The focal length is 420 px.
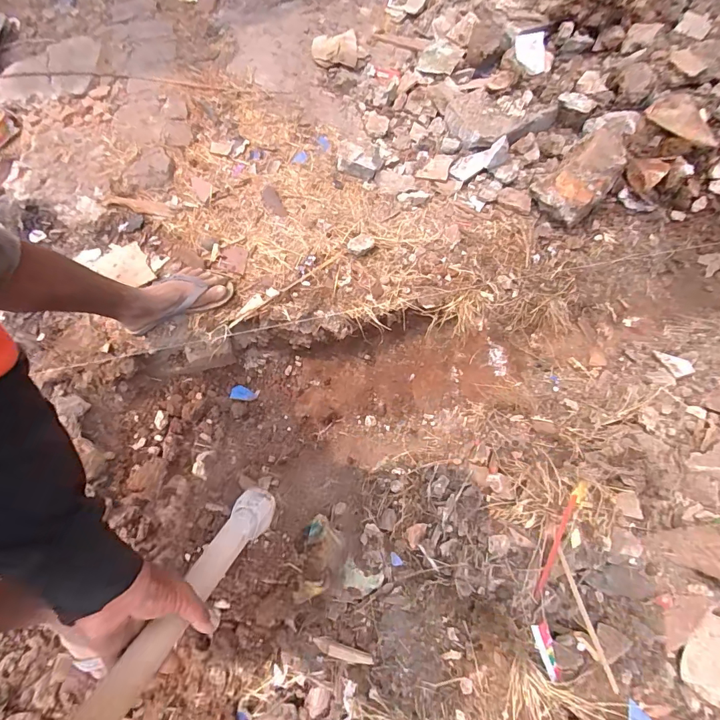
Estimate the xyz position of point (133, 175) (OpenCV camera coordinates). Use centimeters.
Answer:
(-66.8, -54.3, 122.5)

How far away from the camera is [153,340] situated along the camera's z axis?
1.046 meters

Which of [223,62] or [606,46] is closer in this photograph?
[606,46]

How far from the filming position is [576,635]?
2.124 feet

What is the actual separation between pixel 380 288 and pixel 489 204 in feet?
1.388

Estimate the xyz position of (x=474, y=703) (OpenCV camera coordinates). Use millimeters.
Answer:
(161, 483, 584)

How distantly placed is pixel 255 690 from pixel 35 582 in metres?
0.502

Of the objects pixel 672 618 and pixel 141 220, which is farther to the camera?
pixel 141 220

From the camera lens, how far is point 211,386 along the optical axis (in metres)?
1.158

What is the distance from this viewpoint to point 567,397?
3.135 feet

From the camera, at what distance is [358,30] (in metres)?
1.544

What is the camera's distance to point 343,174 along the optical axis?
4.065 feet

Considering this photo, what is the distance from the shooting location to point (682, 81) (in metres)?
1.194

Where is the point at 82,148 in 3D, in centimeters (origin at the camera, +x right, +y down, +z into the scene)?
(-87.0, -66.2, 130.1)

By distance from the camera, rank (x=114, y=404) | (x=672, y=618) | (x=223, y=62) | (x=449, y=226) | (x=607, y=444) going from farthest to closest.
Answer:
(x=223, y=62), (x=449, y=226), (x=114, y=404), (x=607, y=444), (x=672, y=618)

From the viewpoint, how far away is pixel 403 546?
783 millimetres

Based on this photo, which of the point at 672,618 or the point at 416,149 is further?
the point at 416,149

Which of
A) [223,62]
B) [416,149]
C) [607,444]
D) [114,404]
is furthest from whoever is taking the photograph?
[223,62]

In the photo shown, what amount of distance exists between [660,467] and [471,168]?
94.4 centimetres

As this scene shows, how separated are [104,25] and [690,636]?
2.561m

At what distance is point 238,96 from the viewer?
55.05 inches

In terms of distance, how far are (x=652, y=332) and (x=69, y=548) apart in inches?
51.43

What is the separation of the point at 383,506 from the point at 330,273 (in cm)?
61.3
